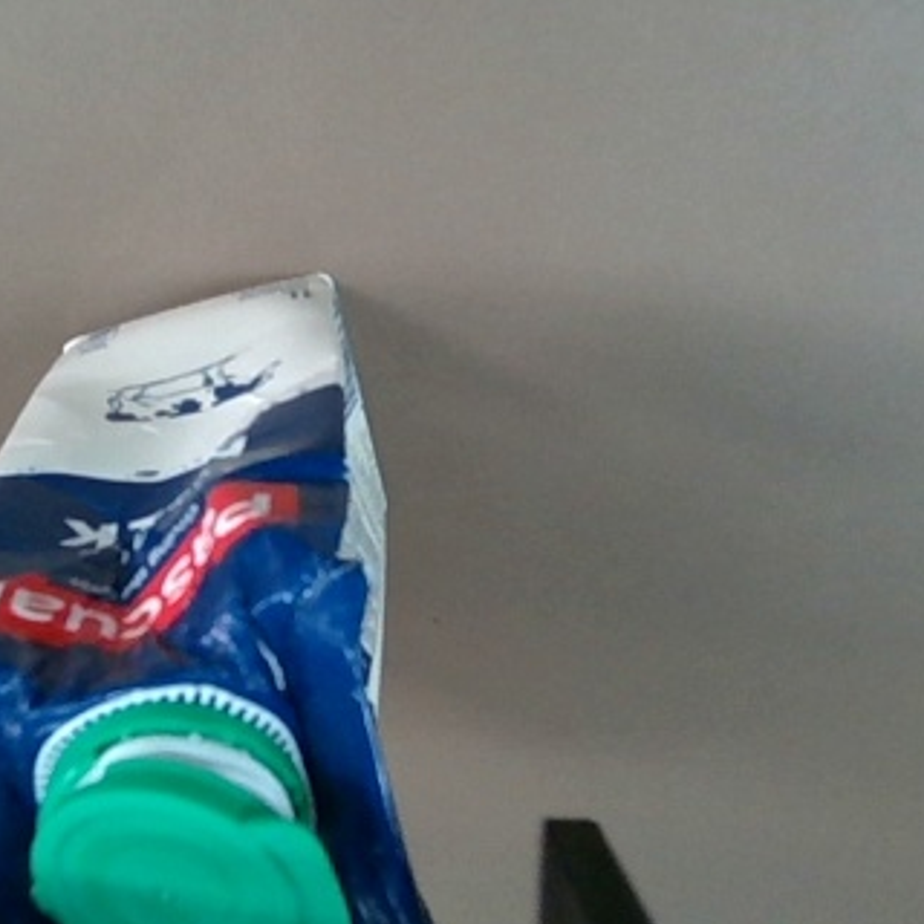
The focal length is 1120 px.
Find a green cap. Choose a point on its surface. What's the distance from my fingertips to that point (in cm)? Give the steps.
Where the fingertips would meet: at (228, 847), depth ~ 16.4 cm
Green cap: at (183, 861), depth ~ 12.0 cm
Forward = object depth - fingertip depth = 12.0 - 16.4 = -4.4 cm
Right of the fingertips ~ -0.2 cm
Down from the fingertips ~ -1.4 cm
Straight-line distance = sqrt(forward**2 + right**2 + down**2) = sqrt((-4.4)**2 + (-0.2)**2 + (-1.4)**2) = 4.6 cm
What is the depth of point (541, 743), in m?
0.344
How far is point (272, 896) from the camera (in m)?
0.121
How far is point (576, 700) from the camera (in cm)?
33.9
